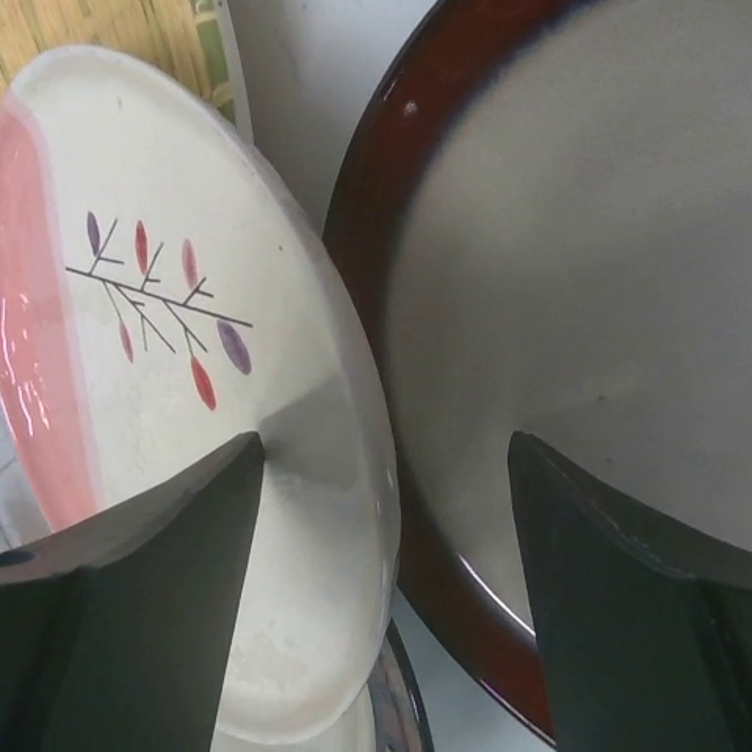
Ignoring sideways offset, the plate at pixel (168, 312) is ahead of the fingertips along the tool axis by four centimetres.
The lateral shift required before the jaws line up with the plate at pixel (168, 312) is six centimetres left.
